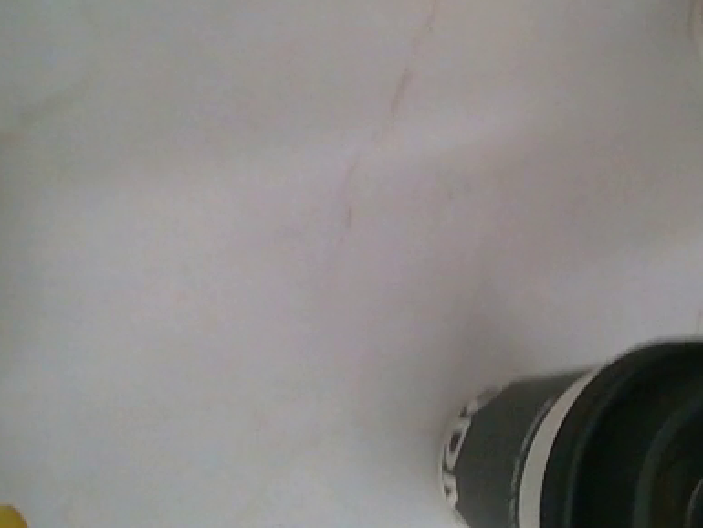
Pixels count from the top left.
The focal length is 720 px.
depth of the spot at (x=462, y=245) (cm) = 29.0
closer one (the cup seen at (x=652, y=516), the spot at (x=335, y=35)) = cup seen at (x=652, y=516)
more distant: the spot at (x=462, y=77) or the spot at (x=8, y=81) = spot at (x=462, y=77)
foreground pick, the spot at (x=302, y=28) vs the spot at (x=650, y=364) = spot at (x=650, y=364)
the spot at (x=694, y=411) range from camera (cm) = 15.8
